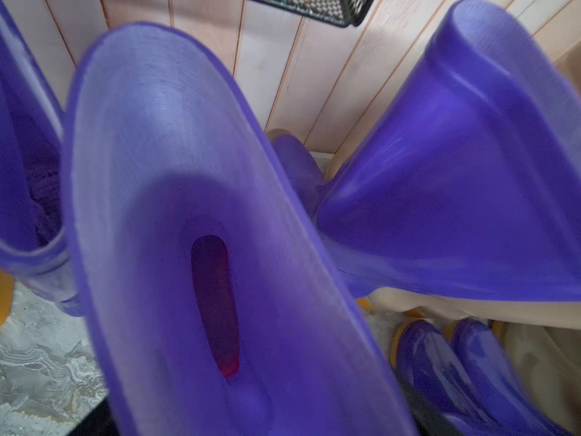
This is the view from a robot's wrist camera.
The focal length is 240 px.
[request] How far do you reckon pixel (90,20) is from pixel (1,350)? Use inches. Round it. Digits only.
[reply] 13
[request] Pixel (437,422) is how far from pixel (47,419)? Use inches. Round it. Digits only.
[reply] 13
[request] Please tell me the depth of pixel (462,382) as seen from the camera. Use inches. Round it. Digits only.
[reply] 13
[request] I need the depth offset of pixel (336,109) relative to pixel (1,350), please. Use inches. Round it. Digits only.
[reply] 7
[request] Pixel (47,419) and pixel (437,422): which one is nearer to the camera?
[reply] pixel (437,422)
